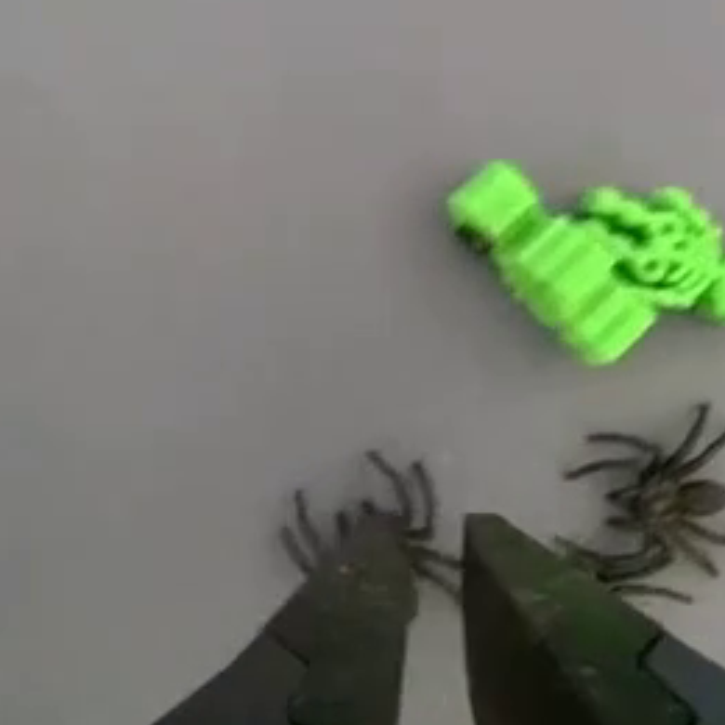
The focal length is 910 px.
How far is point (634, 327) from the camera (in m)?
0.133
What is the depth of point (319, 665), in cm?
6.8
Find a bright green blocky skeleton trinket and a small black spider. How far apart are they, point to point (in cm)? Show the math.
Bright green blocky skeleton trinket: at (617, 263), depth ≈ 13.9 cm
Small black spider: at (665, 500), depth ≈ 14.7 cm
Difference in the image plane ≈ 3.9 cm
Depth difference = 14.7 - 13.9 = 0.8 cm
Distance = sqrt(difference in the image plane^2 + depth difference^2) = sqrt(3.9^2 + 0.8^2) = 4.0 cm
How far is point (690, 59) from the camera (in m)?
0.145
